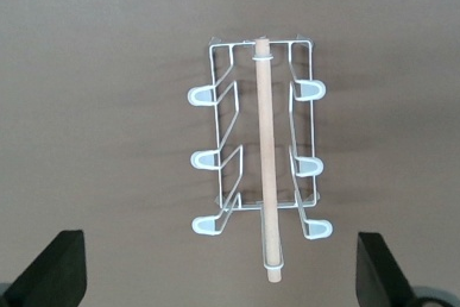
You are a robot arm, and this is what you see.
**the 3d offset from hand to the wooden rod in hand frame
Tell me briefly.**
I'd say 23 mm to the right, 66 mm up and 278 mm forward.

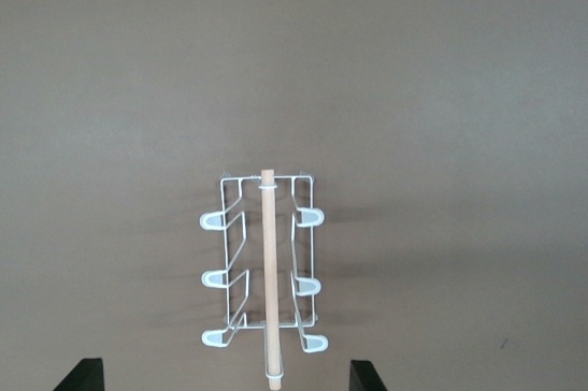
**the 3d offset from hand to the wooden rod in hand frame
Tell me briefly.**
I'd say 25 mm to the right, 94 mm up and 282 mm forward.

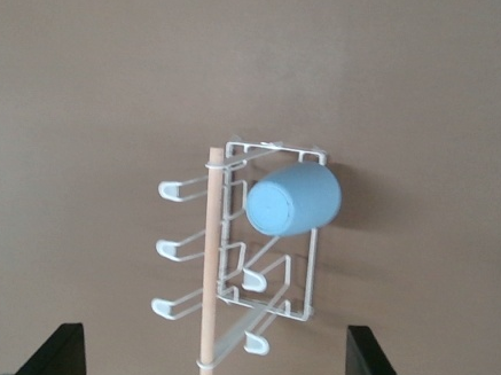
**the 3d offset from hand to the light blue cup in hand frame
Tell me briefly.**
I'd say 58 mm to the right, 23 mm up and 260 mm forward.

